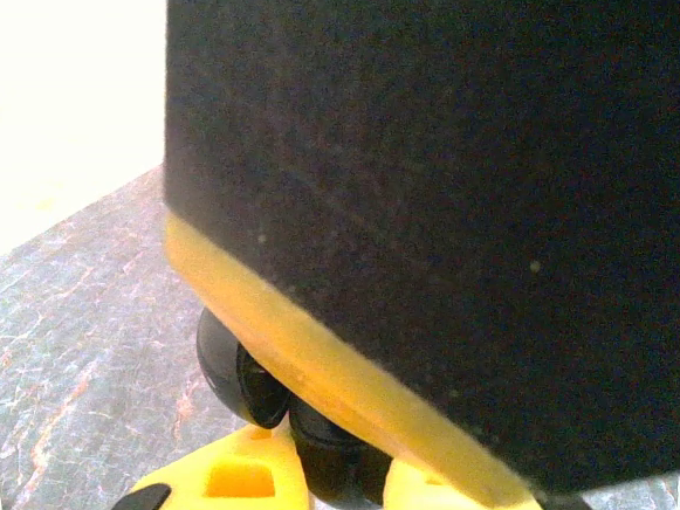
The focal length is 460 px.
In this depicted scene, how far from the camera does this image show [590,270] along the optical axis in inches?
1.10

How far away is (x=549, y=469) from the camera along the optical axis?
32mm

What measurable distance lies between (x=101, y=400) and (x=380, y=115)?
445 mm

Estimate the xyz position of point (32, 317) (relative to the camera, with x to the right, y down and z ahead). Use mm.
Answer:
(-317, 65, 472)

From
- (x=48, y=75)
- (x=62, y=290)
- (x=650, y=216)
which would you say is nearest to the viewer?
(x=650, y=216)

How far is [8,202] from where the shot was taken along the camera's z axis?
553 millimetres

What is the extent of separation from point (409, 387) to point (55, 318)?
1.741ft

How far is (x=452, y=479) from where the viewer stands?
0.120 feet

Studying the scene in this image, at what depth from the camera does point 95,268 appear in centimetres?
52.6

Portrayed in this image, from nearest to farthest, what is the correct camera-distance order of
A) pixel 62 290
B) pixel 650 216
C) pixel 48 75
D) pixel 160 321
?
pixel 650 216 < pixel 160 321 < pixel 62 290 < pixel 48 75

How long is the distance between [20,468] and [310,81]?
1.457ft

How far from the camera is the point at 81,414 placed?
0.388 meters

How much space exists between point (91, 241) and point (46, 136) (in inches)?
5.61

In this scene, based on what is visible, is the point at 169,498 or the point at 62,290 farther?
the point at 62,290

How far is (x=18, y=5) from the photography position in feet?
1.642

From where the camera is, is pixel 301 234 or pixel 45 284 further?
pixel 45 284

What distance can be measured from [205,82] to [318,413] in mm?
58

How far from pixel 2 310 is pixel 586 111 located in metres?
0.589

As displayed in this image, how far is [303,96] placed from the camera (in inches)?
1.15

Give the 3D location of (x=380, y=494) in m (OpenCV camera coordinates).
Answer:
(0.007, 0.040, 0.076)

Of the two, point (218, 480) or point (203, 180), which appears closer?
point (203, 180)

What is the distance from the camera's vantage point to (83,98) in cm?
59.0

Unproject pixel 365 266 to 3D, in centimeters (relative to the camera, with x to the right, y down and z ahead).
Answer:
(0.2, 0.1, 3.1)
